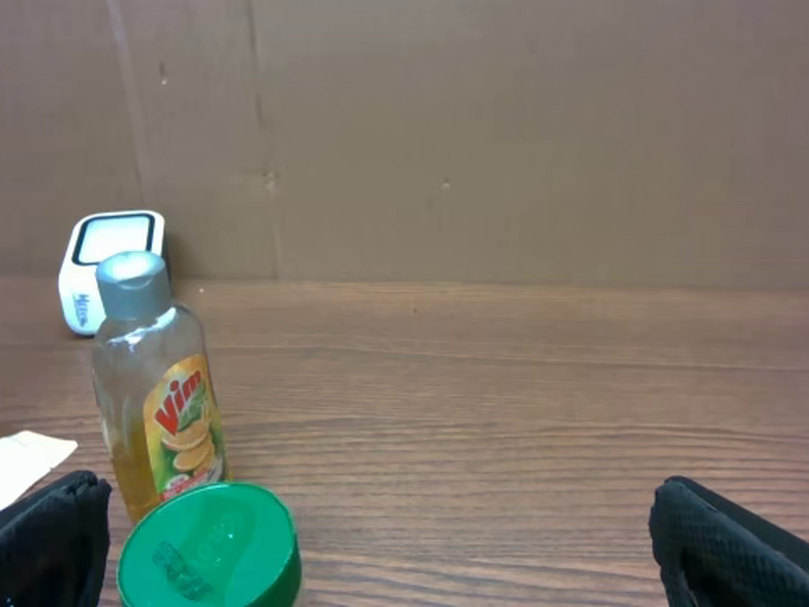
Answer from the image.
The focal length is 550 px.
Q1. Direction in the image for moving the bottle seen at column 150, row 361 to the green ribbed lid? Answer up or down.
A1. down

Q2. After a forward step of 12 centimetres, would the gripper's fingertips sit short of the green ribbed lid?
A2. no

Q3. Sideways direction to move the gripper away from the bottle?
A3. right

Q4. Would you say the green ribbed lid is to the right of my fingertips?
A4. no

